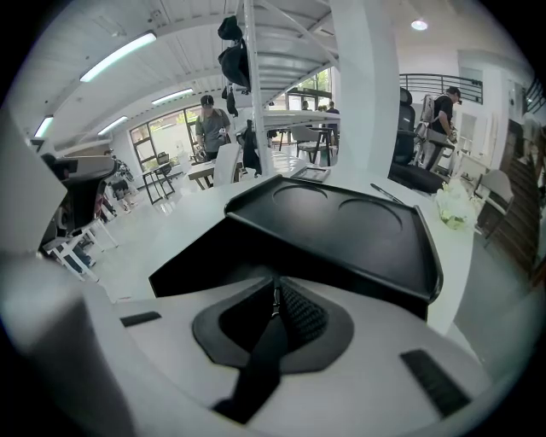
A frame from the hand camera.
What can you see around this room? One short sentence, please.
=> A black tray-like object on a white table, a pale crumpled item, chairs, shelving, ceiling lights and a few people.
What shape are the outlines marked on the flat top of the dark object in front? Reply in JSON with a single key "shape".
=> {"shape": "round"}
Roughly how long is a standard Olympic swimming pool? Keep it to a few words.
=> 50 metres
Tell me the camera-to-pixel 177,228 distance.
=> 26.8 cm
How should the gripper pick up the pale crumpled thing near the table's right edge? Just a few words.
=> Gently, with a light squeeze.
